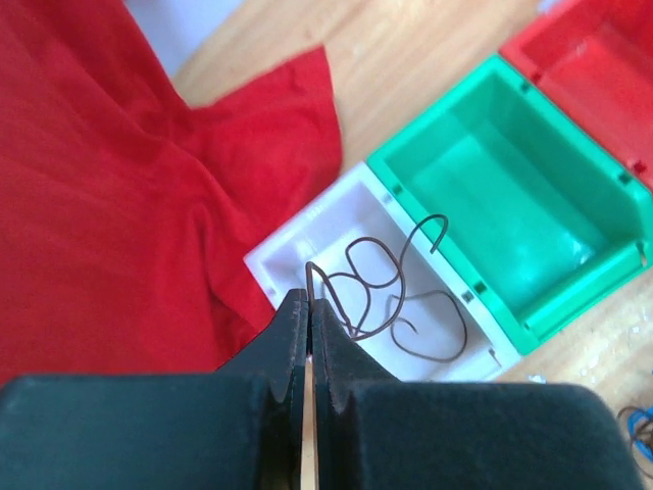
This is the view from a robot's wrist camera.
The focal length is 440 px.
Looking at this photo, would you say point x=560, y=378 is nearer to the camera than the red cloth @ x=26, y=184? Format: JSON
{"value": false}
